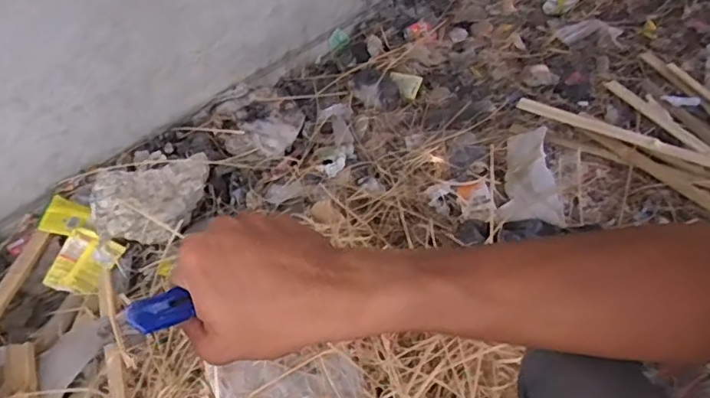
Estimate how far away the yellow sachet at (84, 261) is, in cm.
106.2
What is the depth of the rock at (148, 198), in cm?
110.9
